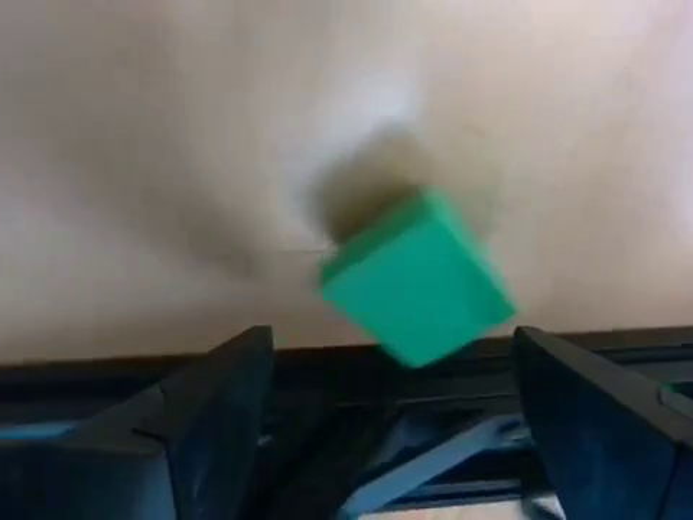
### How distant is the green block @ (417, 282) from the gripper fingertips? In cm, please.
1.7 cm.

